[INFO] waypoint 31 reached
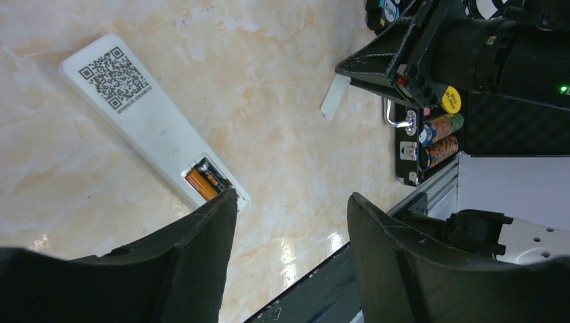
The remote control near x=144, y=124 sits 17.5 cm from the camera.
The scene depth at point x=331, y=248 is 36.5 cm.
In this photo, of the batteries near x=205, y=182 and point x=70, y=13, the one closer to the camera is point x=70, y=13.
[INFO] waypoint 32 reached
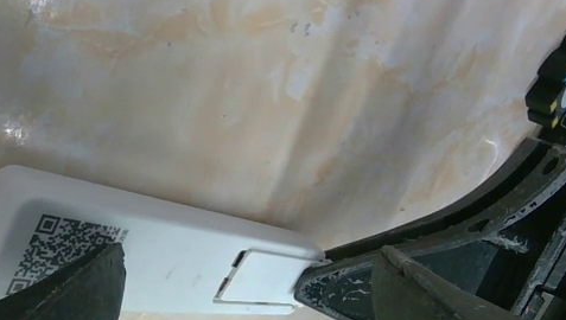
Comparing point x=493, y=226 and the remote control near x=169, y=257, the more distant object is point x=493, y=226.
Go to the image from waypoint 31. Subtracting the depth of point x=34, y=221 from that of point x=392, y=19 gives 21.2 cm.
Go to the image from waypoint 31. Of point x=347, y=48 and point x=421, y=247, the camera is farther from point x=347, y=48.
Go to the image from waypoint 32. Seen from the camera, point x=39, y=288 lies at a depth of 10.1 cm.
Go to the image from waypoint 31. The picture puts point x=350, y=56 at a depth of 31.7 cm.
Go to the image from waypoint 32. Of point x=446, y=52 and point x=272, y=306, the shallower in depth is point x=272, y=306.
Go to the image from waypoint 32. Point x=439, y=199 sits 35.7 cm from the camera.
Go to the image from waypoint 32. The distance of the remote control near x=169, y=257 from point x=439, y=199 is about 24.0 cm.
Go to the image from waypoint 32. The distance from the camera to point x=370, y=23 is 21.9 cm.
